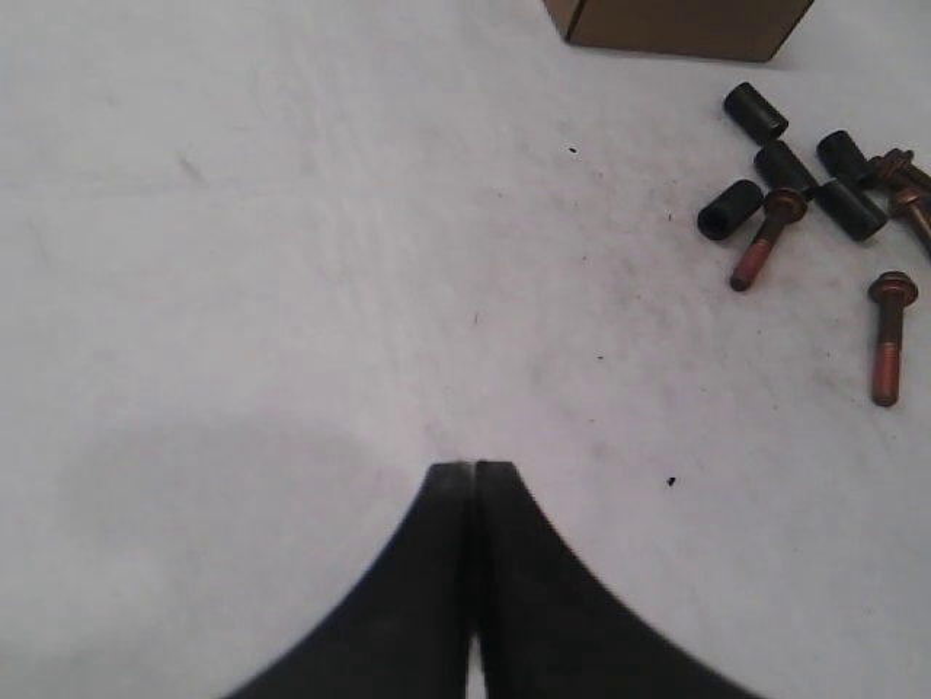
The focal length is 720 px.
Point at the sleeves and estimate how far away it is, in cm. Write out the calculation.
Position in the image: (757, 111)
Endpoints: (731, 92), (777, 136)
Span in the image = √((777 - 731)² + (136 - 92)²) = 64 px
Actual span ≈ 3.5 cm
Depth = focal length · actual span / span in the image = 720 · 3.5 / 64 = 39.4 cm
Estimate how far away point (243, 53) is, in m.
0.317
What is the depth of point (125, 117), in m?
0.276
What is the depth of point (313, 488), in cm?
21.4
